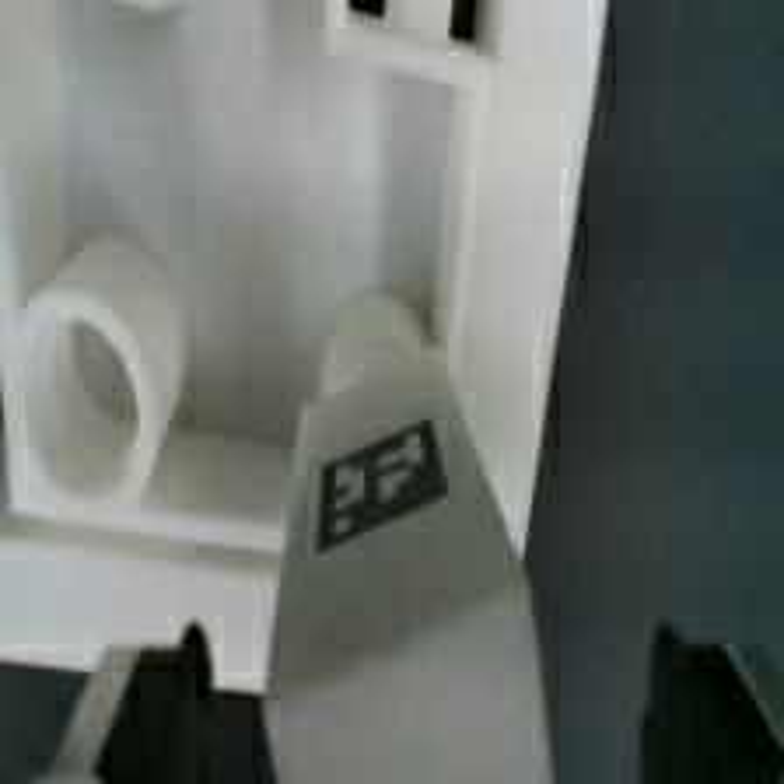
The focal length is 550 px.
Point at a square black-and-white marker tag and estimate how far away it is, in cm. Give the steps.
Position in the image: (383, 484)
Endpoints: (310, 515), (441, 457)
Apparent size = √((441 - 310)² + (515 - 457)²) = 143 px
Actual size ≈ 2.4 cm
Depth = focal length × actual size / apparent size = 550 × 2.4 / 143 = 9.2 cm
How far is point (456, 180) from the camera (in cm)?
13.3
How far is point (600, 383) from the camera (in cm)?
16.7
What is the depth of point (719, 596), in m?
0.19
